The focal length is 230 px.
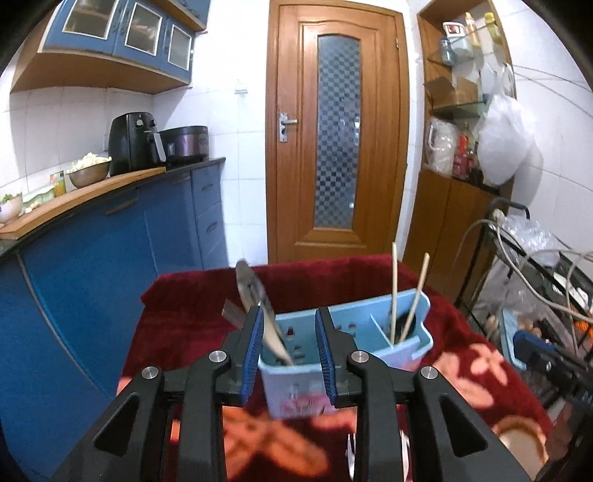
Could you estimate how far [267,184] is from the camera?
135.4cm

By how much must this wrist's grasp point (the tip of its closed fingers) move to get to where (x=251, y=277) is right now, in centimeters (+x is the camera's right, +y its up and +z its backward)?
(-3.4, 1.5, -6.0)

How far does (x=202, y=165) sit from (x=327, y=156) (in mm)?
718

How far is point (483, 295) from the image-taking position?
0.479 m

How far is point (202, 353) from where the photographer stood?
281 millimetres

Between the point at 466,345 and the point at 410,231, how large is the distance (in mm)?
1130

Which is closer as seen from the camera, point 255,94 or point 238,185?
point 255,94

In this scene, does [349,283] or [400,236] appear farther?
[400,236]

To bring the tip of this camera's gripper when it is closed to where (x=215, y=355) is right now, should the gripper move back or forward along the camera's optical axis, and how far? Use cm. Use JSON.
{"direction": "back", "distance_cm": 5.4}

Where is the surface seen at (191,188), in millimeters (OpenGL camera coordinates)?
(-471, 306, -975)

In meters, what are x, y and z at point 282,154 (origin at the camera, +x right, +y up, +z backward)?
(-0.051, 0.591, -1.265)

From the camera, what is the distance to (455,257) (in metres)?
0.757

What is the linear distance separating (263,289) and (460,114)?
1258 mm

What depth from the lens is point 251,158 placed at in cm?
128.9

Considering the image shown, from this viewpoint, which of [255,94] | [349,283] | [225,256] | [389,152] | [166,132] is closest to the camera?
[349,283]

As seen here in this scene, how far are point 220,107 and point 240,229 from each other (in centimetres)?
82.0

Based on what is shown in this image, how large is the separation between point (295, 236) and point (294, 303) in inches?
44.59

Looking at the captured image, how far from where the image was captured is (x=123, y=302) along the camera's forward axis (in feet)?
1.808

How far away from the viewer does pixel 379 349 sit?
0.222 meters

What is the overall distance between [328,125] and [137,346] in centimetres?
135.0

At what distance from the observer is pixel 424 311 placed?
9.01 inches

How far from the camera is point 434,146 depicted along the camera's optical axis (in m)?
0.941

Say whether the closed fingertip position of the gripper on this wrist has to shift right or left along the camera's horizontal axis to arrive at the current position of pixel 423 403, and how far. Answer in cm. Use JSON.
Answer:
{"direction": "right", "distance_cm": 4.2}

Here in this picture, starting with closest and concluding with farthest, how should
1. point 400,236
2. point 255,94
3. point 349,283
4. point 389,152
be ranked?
point 349,283 → point 255,94 → point 389,152 → point 400,236

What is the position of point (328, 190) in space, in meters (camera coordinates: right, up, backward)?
(0.227, 0.392, -1.358)

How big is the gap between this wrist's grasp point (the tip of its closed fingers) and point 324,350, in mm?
44

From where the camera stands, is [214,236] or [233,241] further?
[233,241]
